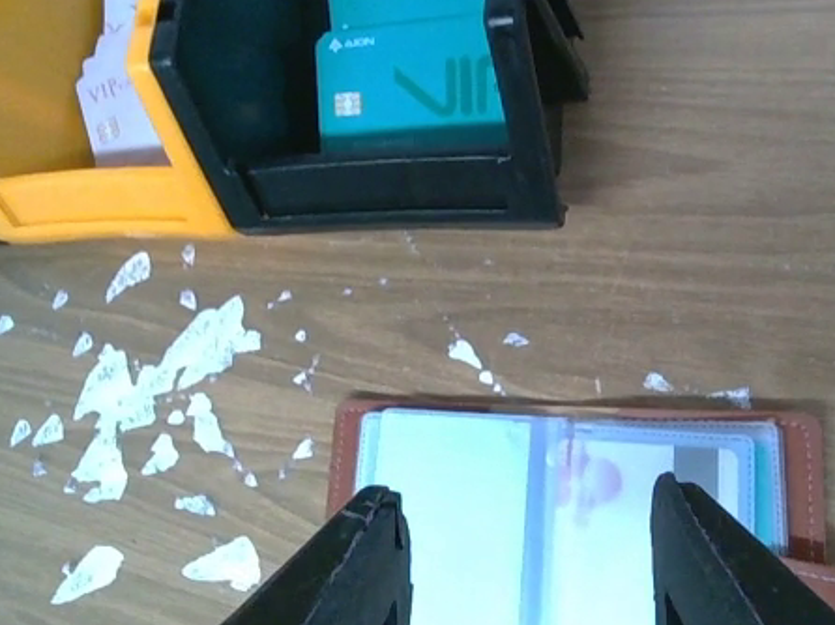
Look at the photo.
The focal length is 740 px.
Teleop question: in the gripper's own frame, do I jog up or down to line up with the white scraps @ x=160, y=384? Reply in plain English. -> For pointing at the white scraps @ x=160, y=384, the required vertical shift in the end effector's frame is down.
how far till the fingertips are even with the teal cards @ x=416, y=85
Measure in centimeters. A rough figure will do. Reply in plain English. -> Along the gripper's pointing direction, the teal cards @ x=416, y=85 lies ahead of the fingertips by 18 cm.
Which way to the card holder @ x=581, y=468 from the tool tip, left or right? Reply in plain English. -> Relative to the gripper, the card holder @ x=581, y=468 is on the right.
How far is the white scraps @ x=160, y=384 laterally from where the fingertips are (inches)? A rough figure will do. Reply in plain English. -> Seen from the wrist camera, the white scraps @ x=160, y=384 is offset from the fingertips by 6 in left.
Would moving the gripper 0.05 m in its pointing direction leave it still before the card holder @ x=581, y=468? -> Yes
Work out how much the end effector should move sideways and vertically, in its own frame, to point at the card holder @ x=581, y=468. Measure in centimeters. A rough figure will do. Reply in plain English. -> In the gripper frame, pointing the fingers straight at the card holder @ x=581, y=468 calls for a shift of 2 cm right and 8 cm down.
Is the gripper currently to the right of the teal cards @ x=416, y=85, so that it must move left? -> Yes
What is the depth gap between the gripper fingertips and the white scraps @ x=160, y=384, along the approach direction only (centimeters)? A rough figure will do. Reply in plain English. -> The approach-axis offset between the TCP and the white scraps @ x=160, y=384 is 17 cm.
